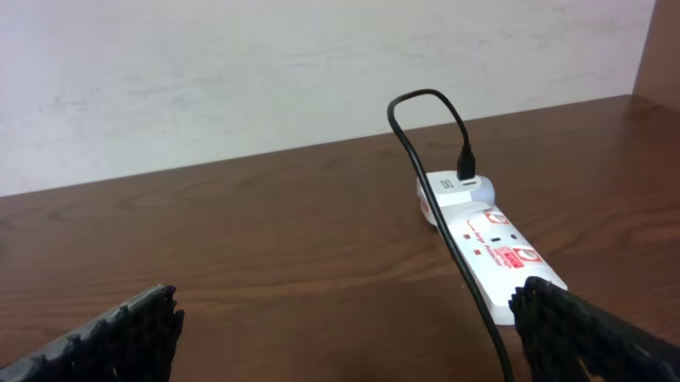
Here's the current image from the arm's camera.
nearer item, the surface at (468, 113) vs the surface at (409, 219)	surface at (409, 219)
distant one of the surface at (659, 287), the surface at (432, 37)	surface at (432, 37)
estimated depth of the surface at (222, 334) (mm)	297
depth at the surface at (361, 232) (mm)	388
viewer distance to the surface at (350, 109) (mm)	600
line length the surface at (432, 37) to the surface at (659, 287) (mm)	439
